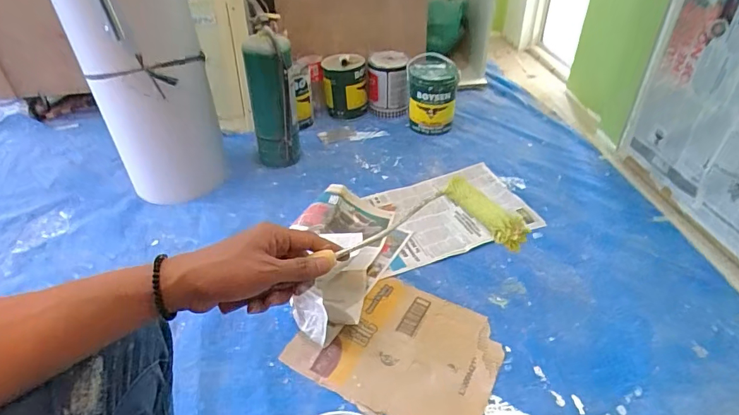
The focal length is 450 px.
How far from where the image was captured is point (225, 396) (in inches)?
34.28

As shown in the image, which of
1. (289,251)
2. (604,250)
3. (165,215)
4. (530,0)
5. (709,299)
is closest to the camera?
(289,251)

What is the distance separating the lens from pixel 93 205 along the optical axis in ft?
4.37

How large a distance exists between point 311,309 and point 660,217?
1002mm

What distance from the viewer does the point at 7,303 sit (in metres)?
0.37

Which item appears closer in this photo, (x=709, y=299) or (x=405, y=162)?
(x=709, y=299)

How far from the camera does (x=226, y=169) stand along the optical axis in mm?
1441

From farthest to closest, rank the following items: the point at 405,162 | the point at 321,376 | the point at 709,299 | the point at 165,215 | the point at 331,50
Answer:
the point at 331,50, the point at 405,162, the point at 165,215, the point at 709,299, the point at 321,376

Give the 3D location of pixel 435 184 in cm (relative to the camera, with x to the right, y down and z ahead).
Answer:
(19.7, -6.9, 134.3)

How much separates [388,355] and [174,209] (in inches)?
30.95

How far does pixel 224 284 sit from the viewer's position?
39.7 centimetres

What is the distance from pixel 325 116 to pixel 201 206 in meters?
0.66

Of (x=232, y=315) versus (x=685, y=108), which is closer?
(x=232, y=315)

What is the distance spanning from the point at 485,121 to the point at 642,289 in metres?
0.88

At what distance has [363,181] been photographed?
1420 mm

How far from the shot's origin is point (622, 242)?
1176 millimetres

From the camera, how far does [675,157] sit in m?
1.21

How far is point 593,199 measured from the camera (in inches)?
52.20

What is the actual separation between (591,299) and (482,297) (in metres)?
0.24

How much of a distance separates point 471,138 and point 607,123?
0.47 m

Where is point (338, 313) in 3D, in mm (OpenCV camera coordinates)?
(-65, 227, 962)

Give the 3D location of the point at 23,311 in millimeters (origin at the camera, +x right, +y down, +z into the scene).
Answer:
(-280, 85, 365)

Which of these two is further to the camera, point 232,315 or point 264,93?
point 264,93
